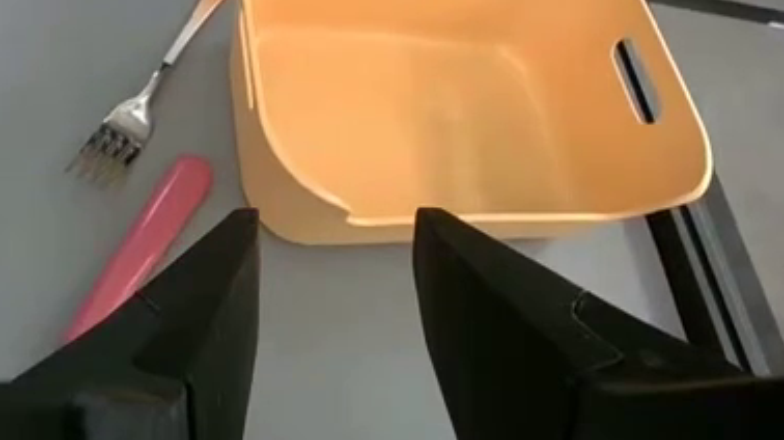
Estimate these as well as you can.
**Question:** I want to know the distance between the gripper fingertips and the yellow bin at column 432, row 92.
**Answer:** 267 mm

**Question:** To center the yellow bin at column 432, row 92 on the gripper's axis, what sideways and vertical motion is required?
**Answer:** right 64 mm, then down 52 mm

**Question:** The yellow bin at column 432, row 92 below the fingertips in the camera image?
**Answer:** no

